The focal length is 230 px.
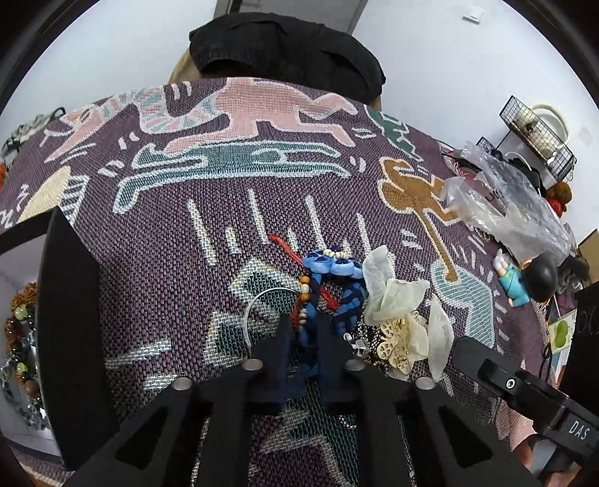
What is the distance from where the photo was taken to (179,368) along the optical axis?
0.100 metres

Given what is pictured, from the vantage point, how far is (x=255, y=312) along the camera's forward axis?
129mm

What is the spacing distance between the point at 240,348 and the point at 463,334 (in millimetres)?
187

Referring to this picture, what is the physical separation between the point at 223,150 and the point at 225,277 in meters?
0.137

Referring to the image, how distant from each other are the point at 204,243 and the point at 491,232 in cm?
31.2

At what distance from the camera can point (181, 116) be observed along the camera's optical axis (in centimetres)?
21.6

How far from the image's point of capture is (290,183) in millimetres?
194

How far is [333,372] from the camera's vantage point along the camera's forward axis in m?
0.078

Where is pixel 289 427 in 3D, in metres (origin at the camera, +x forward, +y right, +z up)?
(0.099, -0.006, -0.088)

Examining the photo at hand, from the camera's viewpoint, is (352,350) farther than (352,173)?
No

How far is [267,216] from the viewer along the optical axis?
168mm

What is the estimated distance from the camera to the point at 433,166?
0.334 meters

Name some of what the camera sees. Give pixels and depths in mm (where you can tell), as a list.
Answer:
- thin silver hoop (261, 304)
- open black box (69, 337)
- clear plastic bag (502, 202)
- patterned purple cloth (157, 239): 133 mm

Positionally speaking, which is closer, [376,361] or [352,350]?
[352,350]

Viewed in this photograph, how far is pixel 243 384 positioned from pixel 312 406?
0.199 feet

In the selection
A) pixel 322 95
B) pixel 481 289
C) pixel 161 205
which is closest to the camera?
pixel 161 205

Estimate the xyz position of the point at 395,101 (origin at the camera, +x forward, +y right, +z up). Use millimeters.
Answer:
(877, 470, 793)

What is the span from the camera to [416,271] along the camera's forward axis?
0.183m
